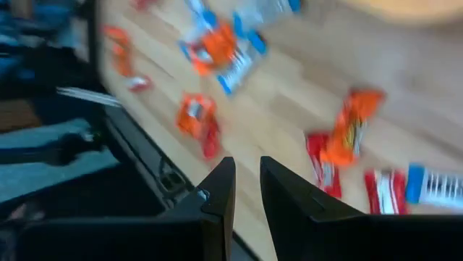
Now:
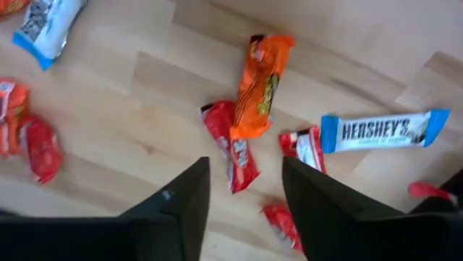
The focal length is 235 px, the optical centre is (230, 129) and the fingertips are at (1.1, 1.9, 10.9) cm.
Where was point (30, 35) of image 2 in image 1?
[225, 77]
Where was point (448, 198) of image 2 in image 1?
out of view
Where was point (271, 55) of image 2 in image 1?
[359, 104]
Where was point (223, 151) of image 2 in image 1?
[314, 167]
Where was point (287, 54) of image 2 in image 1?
[374, 104]
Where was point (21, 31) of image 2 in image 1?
[222, 75]
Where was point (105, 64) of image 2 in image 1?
[257, 97]
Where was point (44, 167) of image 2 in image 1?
[209, 151]
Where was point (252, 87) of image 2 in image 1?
[343, 126]
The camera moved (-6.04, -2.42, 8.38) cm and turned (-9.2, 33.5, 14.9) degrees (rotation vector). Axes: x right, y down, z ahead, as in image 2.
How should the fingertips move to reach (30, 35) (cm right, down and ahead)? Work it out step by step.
In image 1: (225, 77)
Lens distortion: small
With the camera's turn undone = (225, 77) rotated by (9.2, -33.5, -14.9) degrees = (38, 42)
Disparity in x = 38 - 30 = 8 px, too small to triangulate
Estimated depth ≈ 17.9 cm
Right of the camera ≈ -15.4 cm
Down from the camera ≈ -7.3 cm
Offset = (right, down, depth) - fingertips = (-15.4, -7.3, 17.9) - (1.1, 1.9, 10.9) = (-16.5, -9.2, 7.0) cm
Between the fingers? no
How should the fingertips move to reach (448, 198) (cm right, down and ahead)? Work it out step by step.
In image 1: out of view, so can't triangulate
Estimated depth ≈ 21.4 cm
Right of the camera ≈ 20.1 cm
Down from the camera ≈ 6.3 cm
Offset = (right, down, depth) - fingertips = (20.1, 6.3, 21.4) - (1.1, 1.9, 10.9) = (19.0, 4.4, 10.5) cm
Between the fingers? no
